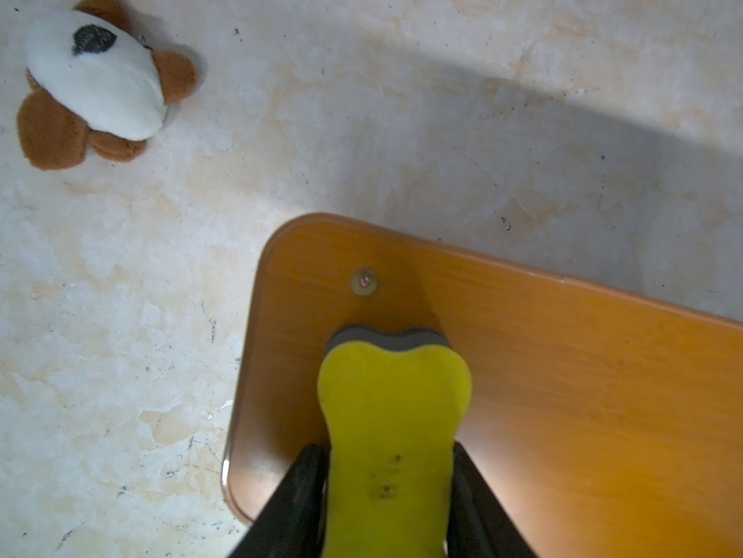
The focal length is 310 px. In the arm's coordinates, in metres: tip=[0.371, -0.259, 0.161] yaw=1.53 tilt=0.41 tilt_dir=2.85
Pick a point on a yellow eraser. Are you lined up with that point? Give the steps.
Yellow eraser: at (393, 400)
Spot straight below the gripper: (387, 456)
Error right in the picture ≈ 0.000 m
Error up in the picture ≈ 0.025 m
Picture right, in the arm's axes = (cos(yaw), sin(yaw)) = (cos(1.53), sin(1.53)) = (0.041, 0.999)
Picture up, in the arm's axes = (-sin(yaw), cos(yaw)) = (-0.999, 0.041)
Move = error right × picture right + error up × picture up = 0.000 × (0.041, 0.999) + 0.025 × (-0.999, 0.041) = (-0.025, 0.001) m
New position = tip + move = (0.371, -0.259) + (-0.025, 0.001) = (0.346, -0.258) m
Distance to move = √((-0.025)² + 0.001²) = 0.025 m
Lined up (within 0.02 m)? 0.025 ≥ 0.02, so no
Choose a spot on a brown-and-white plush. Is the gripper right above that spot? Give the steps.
Brown-and-white plush: at (94, 83)
Spot straight below the gripper: (387, 456)
Error right in the picture ≈ -0.156 m
Error up in the picture ≈ 0.152 m
Picture right, in the arm's axes = (cos(yaw), sin(yaw)) = (cos(1.53), sin(1.53)) = (0.041, 0.999)
Picture up, in the arm's axes = (-sin(yaw), cos(yaw)) = (-0.999, 0.041)
Move = error right × picture right + error up × picture up = -0.156 × (0.041, 0.999) + 0.152 × (-0.999, 0.041) = (-0.158, -0.150) m
New position = tip + move = (0.371, -0.259) + (-0.158, -0.150) = (0.213, -0.409) m
Distance to move = √((-0.158)² + (-0.150)²) = 0.218 m
Lined up (within 0.02 m)? 0.218 ≥ 0.02, so no
